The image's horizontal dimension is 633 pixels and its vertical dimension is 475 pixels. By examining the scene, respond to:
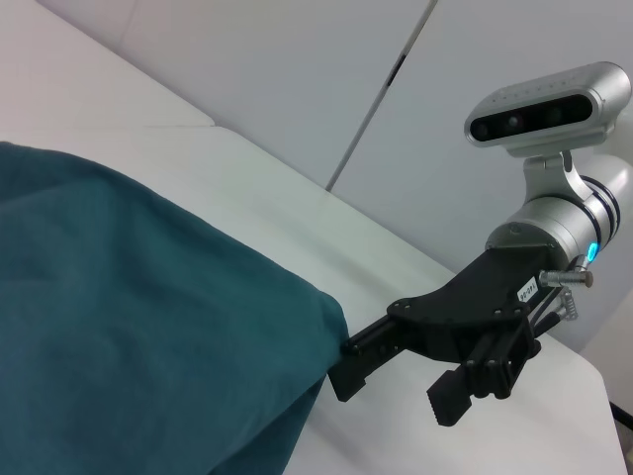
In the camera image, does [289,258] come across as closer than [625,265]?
Yes

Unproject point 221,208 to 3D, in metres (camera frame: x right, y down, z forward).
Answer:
(-0.086, -0.032, 0.583)

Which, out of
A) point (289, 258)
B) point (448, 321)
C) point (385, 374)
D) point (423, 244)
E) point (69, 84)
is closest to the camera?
point (448, 321)

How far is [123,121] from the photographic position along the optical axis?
655mm

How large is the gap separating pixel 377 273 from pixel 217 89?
378 millimetres

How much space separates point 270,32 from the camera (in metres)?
0.799

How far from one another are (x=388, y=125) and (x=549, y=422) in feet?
1.339

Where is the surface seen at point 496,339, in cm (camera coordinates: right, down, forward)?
(9.5, 5.0, 30.9)

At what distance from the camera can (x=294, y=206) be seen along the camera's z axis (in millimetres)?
699

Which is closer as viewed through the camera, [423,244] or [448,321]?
[448,321]

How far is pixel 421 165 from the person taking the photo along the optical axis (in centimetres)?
77.7

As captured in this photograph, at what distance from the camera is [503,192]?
0.753m

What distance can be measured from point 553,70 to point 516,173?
4.89 inches

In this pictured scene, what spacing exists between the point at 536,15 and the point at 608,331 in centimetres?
41.8

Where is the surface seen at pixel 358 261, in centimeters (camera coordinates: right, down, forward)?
(5.2, 2.2, 64.8)

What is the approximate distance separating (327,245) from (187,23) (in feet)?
1.336

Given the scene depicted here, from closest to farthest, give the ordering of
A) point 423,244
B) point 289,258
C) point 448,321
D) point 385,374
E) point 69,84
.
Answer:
point 448,321
point 385,374
point 289,258
point 69,84
point 423,244

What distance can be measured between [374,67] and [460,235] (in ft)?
0.790

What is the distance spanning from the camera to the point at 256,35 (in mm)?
807

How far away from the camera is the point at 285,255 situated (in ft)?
1.842

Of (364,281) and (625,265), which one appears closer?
(364,281)

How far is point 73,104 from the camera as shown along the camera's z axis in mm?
625

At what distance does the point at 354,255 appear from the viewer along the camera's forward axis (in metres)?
0.658
